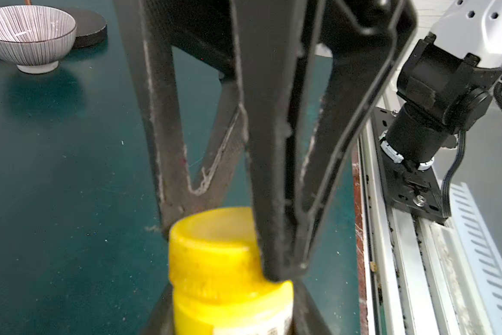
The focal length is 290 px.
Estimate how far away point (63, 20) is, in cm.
41.2
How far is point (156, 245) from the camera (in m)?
0.245
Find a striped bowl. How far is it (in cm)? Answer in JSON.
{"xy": [20, 29], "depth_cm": 40.3}
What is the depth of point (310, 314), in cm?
8.1
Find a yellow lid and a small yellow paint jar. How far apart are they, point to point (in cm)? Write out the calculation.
Yellow lid: at (215, 271), depth ≈ 6.8 cm
Small yellow paint jar: at (232, 309), depth ≈ 6.8 cm
Gap in the image plane ≈ 0.9 cm
Depth gap = 6.8 - 6.8 = 0.0 cm
Straight-line distance = √(gap in the image plane² + depth gap²) = √(0.9² + 0.0²) = 0.9 cm
